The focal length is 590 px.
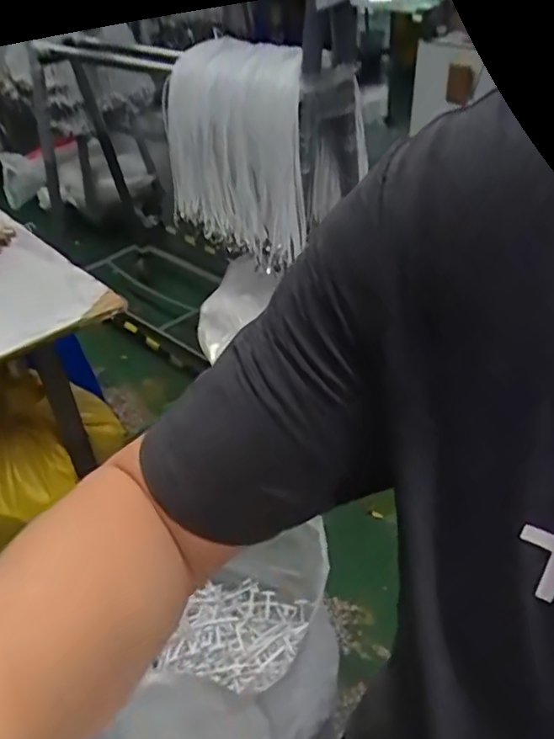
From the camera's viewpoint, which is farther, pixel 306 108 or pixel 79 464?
pixel 306 108

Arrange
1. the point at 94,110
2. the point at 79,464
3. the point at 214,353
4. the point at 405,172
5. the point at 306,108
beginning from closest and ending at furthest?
1. the point at 405,172
2. the point at 79,464
3. the point at 306,108
4. the point at 214,353
5. the point at 94,110

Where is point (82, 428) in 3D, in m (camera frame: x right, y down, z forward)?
(-0.340, 0.104, 1.038)

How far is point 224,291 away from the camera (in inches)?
64.82

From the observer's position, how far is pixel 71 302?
83.9 centimetres

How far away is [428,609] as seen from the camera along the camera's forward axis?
28.9cm

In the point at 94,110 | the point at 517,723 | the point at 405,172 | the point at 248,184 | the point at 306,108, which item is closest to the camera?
the point at 405,172

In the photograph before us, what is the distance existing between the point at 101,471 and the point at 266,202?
119.6 cm

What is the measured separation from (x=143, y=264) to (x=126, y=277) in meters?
0.145

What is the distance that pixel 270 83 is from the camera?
1309 mm

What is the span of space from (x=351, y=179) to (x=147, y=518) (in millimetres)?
1338

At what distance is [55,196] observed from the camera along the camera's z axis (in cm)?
267.8

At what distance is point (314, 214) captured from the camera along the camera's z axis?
1.463m

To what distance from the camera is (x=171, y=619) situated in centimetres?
30.3

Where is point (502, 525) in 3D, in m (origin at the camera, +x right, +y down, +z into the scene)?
(0.094, 0.065, 0.247)

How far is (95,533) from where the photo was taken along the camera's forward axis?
0.285 metres

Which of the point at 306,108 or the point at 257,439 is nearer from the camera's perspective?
the point at 257,439

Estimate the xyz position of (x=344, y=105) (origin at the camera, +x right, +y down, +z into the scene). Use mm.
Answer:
(155, -605, 1357)

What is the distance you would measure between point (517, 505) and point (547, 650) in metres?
0.068

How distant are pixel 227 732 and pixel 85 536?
45.7 cm

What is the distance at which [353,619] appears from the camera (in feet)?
4.333

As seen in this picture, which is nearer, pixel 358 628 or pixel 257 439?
pixel 257 439

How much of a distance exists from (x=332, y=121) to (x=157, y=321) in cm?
134.3
